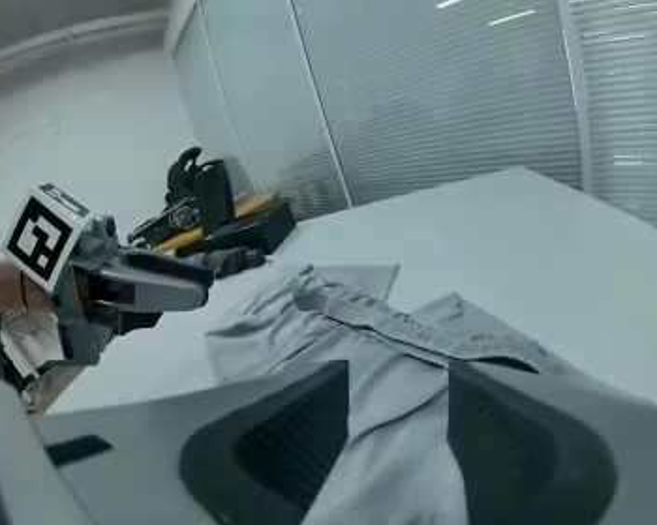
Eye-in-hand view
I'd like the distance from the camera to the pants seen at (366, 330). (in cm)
31.5
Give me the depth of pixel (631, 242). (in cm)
23.0
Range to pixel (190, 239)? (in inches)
58.4
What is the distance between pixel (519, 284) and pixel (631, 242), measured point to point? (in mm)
173
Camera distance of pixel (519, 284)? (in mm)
280
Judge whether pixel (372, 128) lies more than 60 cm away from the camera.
Yes
